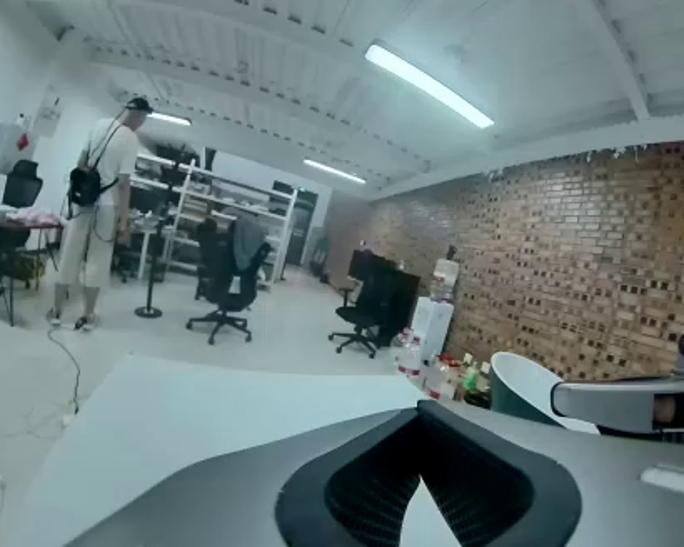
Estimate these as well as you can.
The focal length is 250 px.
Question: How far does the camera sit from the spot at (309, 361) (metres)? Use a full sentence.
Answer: The z-distance from the camera to the spot at (309, 361) is 2.36 metres.

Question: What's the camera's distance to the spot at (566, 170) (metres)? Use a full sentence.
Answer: The depth at the spot at (566, 170) is 1.43 metres.

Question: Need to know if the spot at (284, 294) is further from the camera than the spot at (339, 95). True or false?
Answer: True.

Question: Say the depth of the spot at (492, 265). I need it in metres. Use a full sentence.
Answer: From where the picture was taken, the spot at (492, 265) is about 2.06 metres away.

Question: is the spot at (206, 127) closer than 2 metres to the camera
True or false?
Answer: False.

